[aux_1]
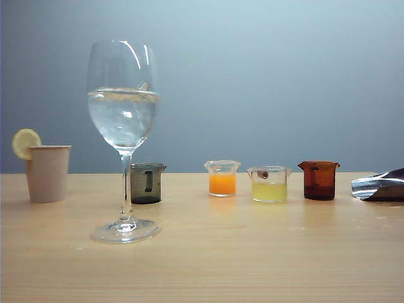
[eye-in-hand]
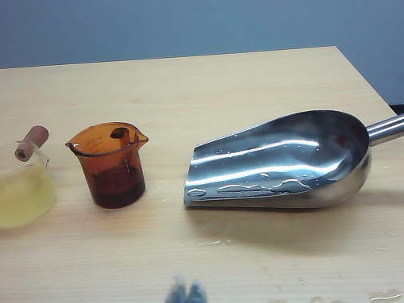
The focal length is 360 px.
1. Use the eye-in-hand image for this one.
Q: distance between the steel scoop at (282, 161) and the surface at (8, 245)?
0.247 metres.
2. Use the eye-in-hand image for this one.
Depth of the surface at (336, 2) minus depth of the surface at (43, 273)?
1.309 metres.
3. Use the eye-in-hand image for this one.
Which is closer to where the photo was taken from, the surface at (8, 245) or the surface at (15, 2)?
The surface at (8, 245).
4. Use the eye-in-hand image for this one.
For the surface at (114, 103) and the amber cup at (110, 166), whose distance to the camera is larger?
The surface at (114, 103).
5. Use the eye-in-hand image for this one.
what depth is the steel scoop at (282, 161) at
0.339 metres.
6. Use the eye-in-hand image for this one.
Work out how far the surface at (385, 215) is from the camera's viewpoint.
0.293 metres.
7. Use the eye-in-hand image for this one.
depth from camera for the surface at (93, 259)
0.286 metres.
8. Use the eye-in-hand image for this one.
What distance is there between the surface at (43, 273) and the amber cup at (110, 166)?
0.095 metres.
